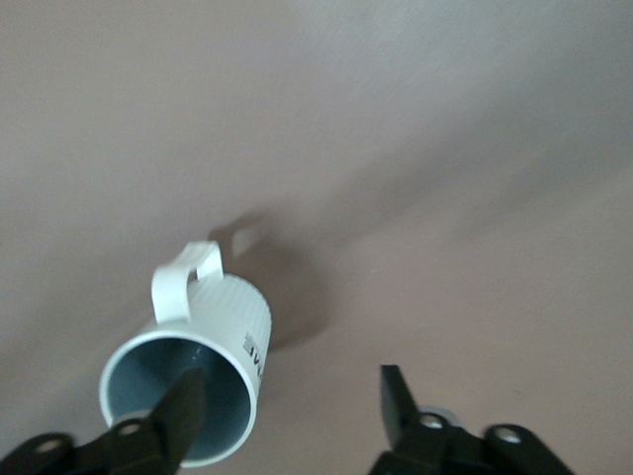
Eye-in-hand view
Ignoring sideways offset, the cup at 234,319 is ahead of the fingertips along the gripper's pointing direction by 0.041 m.
To be aimed dead at the cup at 234,319, I should move in my camera view up.
For the fingers to line up with the cup at 234,319, the hand should shift 0.033 m left.
